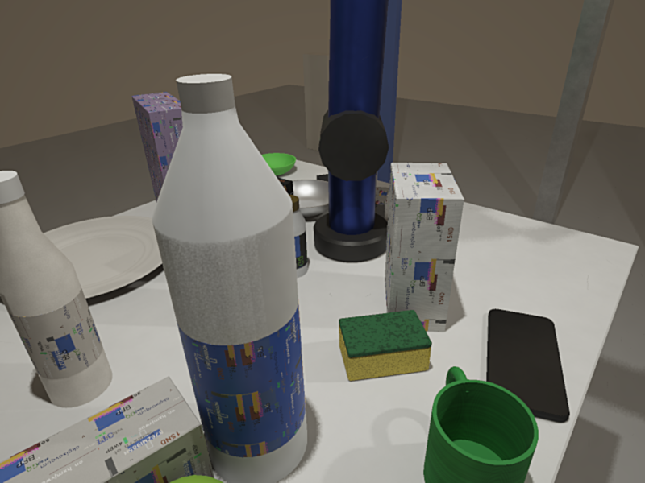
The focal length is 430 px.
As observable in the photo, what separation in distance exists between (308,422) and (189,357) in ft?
0.526

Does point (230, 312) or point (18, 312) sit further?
point (18, 312)

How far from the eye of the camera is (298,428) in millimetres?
354

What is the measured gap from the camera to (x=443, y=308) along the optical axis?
0.495 meters

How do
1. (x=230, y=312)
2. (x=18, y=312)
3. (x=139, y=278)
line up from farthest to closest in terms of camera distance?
(x=139, y=278)
(x=18, y=312)
(x=230, y=312)

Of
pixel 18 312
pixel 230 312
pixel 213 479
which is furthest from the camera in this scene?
pixel 18 312

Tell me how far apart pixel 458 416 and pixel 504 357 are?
12.5cm

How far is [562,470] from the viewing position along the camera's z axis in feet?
3.871

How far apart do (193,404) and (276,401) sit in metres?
0.154

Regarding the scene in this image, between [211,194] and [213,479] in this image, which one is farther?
[213,479]

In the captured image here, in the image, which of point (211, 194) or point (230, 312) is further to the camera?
point (230, 312)

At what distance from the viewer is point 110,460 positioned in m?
0.294

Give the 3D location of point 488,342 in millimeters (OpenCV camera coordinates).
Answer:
(186, 113, 483)

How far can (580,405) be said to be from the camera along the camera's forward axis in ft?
1.369

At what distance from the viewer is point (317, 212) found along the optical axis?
2.511 ft

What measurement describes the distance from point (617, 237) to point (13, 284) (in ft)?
8.702

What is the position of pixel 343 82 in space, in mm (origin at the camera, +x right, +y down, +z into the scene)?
(27, -202, 550)

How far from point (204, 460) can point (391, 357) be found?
0.200m

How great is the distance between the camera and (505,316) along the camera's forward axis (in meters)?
0.520

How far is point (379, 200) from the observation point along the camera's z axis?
777 millimetres

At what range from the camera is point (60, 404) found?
0.428m

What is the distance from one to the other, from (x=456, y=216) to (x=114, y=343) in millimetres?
413

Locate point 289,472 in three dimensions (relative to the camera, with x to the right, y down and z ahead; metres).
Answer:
(-0.028, 0.194, 0.363)
